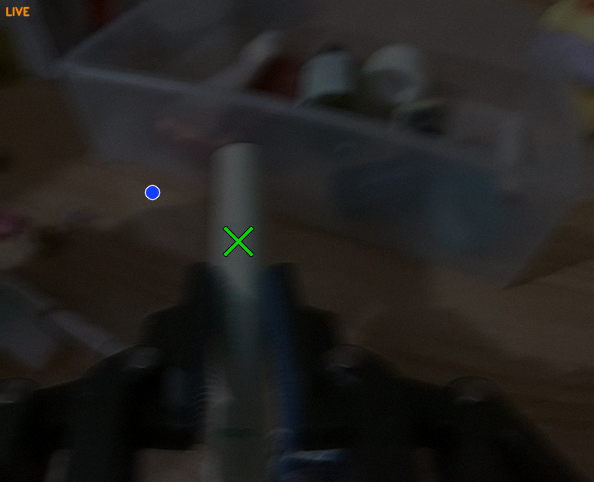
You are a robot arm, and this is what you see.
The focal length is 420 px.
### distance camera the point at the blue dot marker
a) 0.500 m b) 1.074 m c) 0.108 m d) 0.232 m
d) 0.232 m

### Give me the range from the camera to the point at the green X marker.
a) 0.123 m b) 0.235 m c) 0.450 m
a) 0.123 m

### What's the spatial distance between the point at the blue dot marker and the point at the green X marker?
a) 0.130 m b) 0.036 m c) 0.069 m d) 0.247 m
a) 0.130 m

